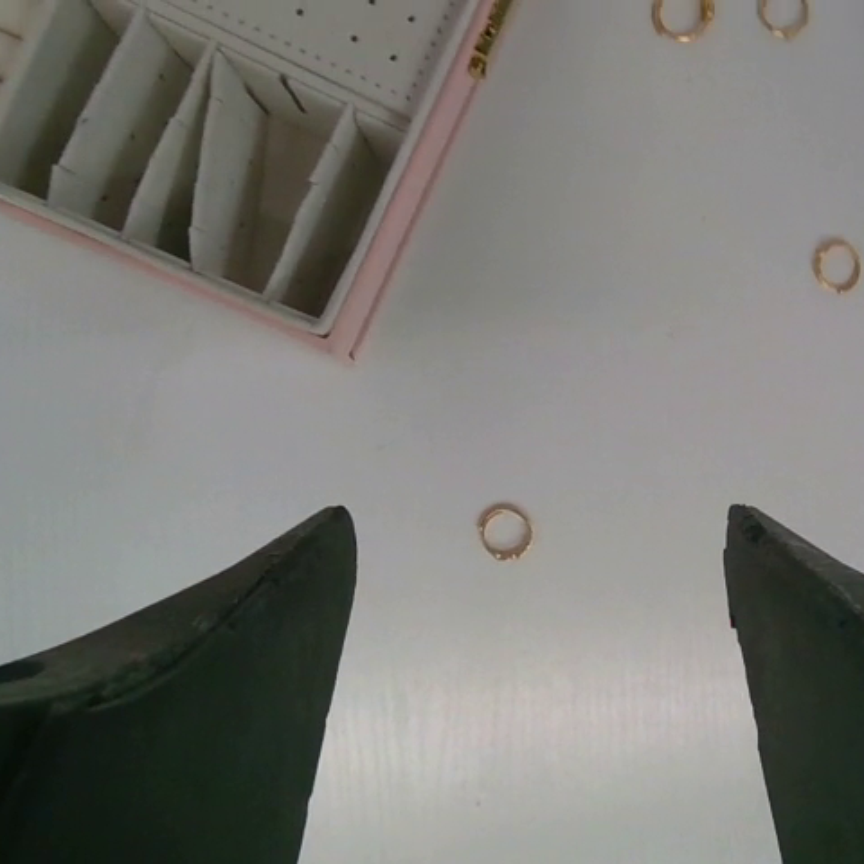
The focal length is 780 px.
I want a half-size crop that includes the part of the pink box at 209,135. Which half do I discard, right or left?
right
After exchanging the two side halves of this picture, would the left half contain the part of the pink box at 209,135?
no
